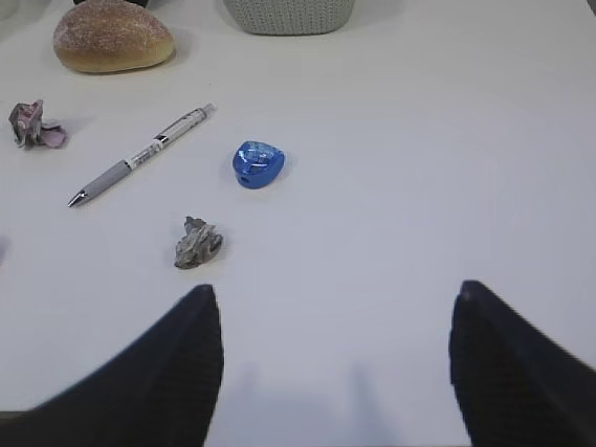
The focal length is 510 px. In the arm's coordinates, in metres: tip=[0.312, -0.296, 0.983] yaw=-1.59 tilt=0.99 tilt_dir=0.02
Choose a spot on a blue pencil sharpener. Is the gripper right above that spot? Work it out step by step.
Blue pencil sharpener: pixel (257, 161)
Going straight down, the gripper lands at: (345, 428)
Error right in the picture: about -0.066 m
Error up in the picture: about 0.198 m
Picture right, in the arm's axes = (cos(yaw), sin(yaw)) = (cos(-1.59), sin(-1.59)) = (-0.019, -1.000)
Picture up, in the arm's axes = (-sin(yaw), cos(yaw)) = (1.000, -0.019)
Move = error right * picture right + error up * picture up = -0.066 * (-0.019, -1.000) + 0.198 * (1.000, -0.019) = (0.199, 0.062) m
Goal = tip + move = (0.312, -0.296) + (0.199, 0.062) = (0.511, -0.234) m
Distance to move = sqrt(0.199^2 + 0.062^2) = 0.208 m
Lined up (within 0.02 m)? 0.208 >= 0.02, so no
